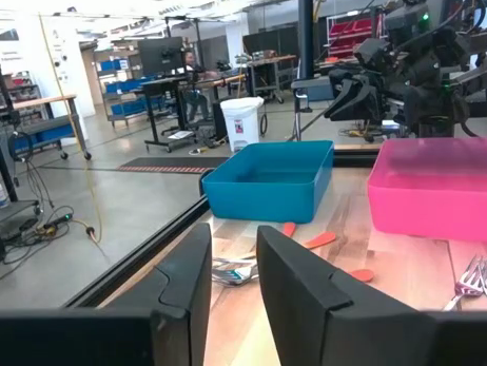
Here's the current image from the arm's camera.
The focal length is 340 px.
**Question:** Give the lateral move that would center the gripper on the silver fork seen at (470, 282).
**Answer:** 0.263 meters right

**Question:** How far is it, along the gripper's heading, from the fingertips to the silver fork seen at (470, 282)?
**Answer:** 0.194 meters

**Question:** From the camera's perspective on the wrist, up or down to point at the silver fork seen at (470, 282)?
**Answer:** down

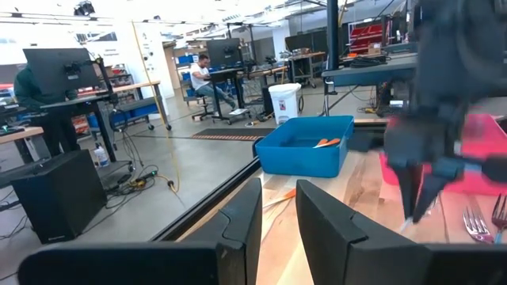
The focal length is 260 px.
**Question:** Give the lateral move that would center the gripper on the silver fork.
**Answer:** 0.278 meters right

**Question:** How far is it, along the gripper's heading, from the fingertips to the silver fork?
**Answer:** 0.181 meters

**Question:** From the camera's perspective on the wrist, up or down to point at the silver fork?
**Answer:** down

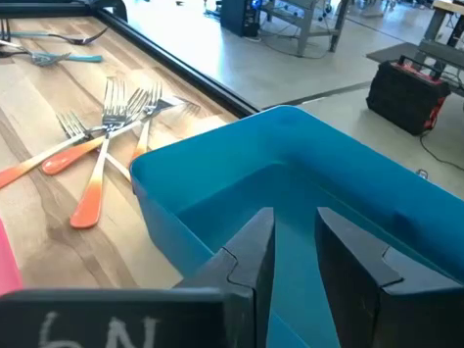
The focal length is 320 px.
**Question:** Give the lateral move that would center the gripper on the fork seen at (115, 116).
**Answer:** 0.199 meters left

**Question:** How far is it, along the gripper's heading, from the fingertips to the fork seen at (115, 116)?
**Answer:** 0.286 meters

